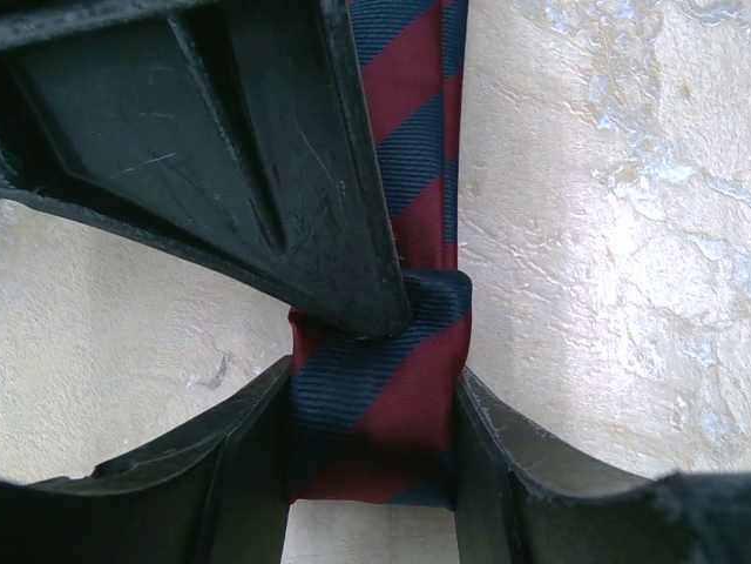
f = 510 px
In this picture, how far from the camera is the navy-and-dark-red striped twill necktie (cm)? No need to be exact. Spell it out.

Twelve centimetres

